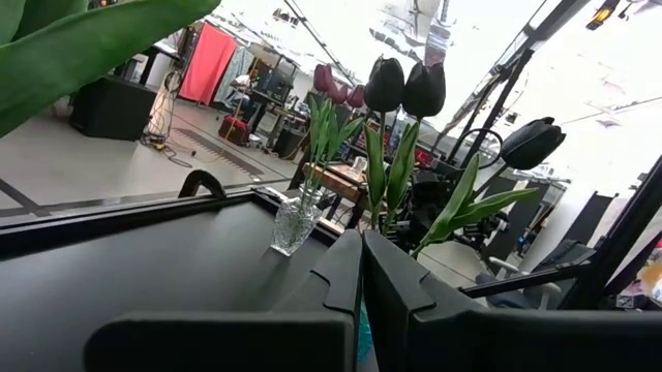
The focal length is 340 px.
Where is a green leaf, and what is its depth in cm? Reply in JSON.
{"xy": [403, 160], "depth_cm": 30.8}
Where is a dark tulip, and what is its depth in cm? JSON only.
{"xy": [424, 99], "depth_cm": 28.5}
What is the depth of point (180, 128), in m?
4.854
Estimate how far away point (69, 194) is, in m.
2.061
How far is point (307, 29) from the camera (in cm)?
530.5
